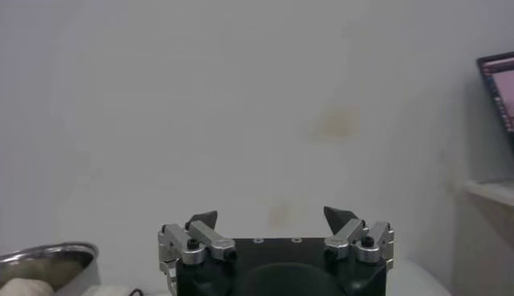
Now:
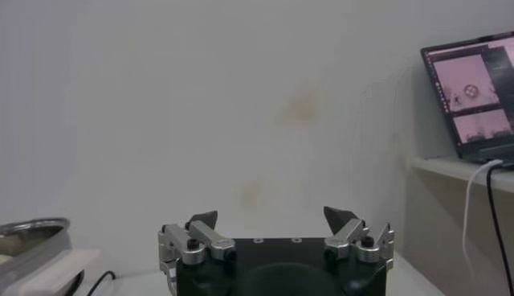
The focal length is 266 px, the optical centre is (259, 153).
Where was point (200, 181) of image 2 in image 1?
[229, 201]
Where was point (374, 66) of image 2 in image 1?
[420, 79]
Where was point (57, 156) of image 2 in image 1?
[89, 172]
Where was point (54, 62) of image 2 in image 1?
[89, 80]
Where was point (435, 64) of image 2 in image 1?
[495, 76]
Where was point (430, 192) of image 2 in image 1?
[485, 220]
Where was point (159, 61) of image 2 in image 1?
[189, 77]
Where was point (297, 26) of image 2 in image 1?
[334, 37]
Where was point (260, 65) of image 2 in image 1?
[294, 80]
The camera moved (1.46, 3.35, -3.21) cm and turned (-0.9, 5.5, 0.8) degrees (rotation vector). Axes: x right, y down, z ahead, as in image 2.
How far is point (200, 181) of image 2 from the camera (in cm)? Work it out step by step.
Same point in image 1: (229, 201)
Lens distortion: small
Without the rotation = (229, 201) rotated by (0.9, -5.5, -0.8) degrees = (204, 198)
Disparity in y = 198 - 181 = 17 px
Pixels from centre = 198 - 153 = 45 px
Depth = (focal length * move down - pixels from centre * move ahead) / disparity = (266 * 3.35 - 45 * (-3.21)) / 17 = (891.1 - (-144.45)) / 17 = 1035.55 / 17 = 60.9 cm
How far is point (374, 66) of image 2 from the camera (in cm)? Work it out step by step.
Same point in image 1: (420, 79)
Lens distortion: small
Without the rotation = (420, 79) rotated by (0.9, -5.5, -0.8) degrees = (387, 76)
Disparity in x = 387 - 374 = 13 px
Pixels from centre = 387 - 259 = 128 px
Depth = (focal length * move right - pixels from centre * move ahead) / disparity = (266 * 1.46 - 128 * (-3.21)) / 13 = (388.36 - (-410.88)) / 13 = 799.24 / 13 = 61.5 cm
